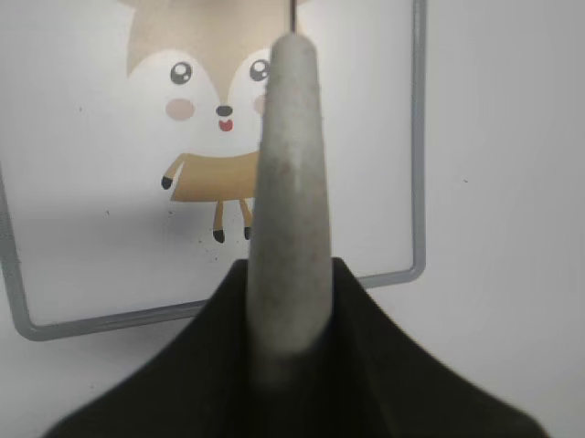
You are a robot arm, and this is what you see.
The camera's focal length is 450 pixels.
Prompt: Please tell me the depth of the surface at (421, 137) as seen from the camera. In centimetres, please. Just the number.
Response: 25.8

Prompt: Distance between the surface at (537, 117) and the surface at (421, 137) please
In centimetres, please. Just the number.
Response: 7.5

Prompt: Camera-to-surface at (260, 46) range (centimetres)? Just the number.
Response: 23.0

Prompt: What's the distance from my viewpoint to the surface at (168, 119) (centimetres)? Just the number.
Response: 22.8

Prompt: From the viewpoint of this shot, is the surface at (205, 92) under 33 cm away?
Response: Yes

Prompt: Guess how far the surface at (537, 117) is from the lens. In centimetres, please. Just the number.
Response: 27.1

